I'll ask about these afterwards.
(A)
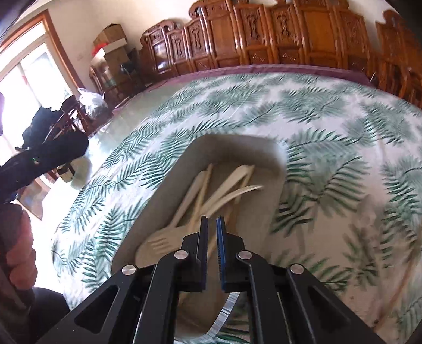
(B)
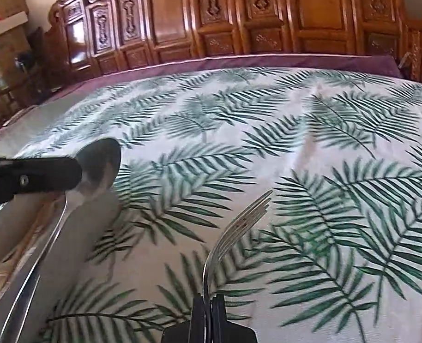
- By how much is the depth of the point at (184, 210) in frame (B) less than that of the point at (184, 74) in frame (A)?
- 107.6 centimeters
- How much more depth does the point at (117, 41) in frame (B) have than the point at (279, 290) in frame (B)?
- 127.4 centimeters
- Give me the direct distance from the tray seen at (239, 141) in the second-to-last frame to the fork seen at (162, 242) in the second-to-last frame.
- 15.0 centimeters
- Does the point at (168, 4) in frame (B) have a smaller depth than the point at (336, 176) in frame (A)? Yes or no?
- no
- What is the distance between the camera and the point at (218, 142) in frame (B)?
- 35.9 centimeters
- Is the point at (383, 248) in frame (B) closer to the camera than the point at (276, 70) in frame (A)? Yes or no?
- yes
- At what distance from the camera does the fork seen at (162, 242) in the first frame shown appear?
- 17.2 centimeters
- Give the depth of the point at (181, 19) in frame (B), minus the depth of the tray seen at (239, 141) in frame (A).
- 104.8 centimeters
